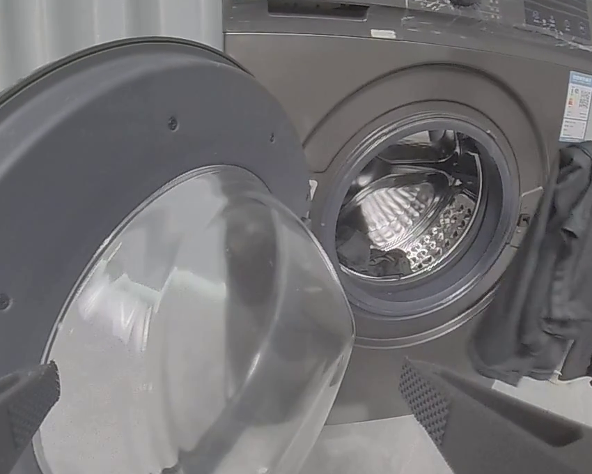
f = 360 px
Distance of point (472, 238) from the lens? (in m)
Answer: Close to 0.639 metres.
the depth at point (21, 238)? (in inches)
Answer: 5.0 inches.
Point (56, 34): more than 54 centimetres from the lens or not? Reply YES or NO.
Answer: YES
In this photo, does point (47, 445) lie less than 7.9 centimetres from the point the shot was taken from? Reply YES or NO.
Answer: NO
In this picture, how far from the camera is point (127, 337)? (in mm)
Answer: It's 178 millimetres away.
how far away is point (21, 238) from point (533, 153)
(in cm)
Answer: Roughly 64.6 centimetres.
